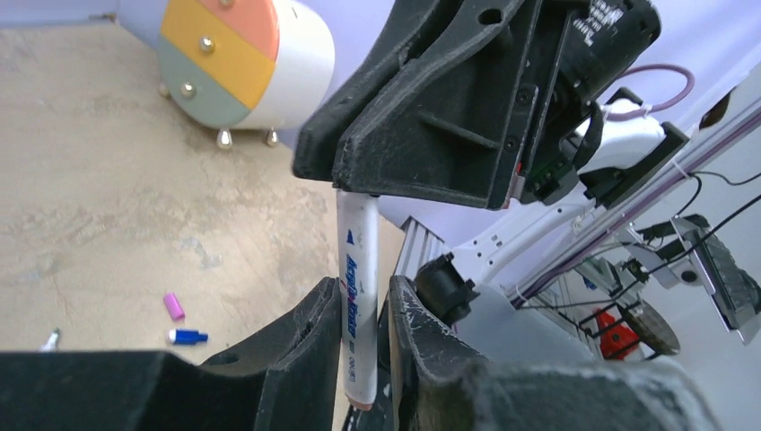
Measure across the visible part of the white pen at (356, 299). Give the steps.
Actual size ≈ 1.1 cm
Edges: (342, 300), (377, 299)
Size in the image = sqrt((377 - 342)^2 + (300 - 299)^2) = 35 px
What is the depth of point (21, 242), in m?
0.385
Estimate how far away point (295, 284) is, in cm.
55.7
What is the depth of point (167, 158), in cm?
57.7
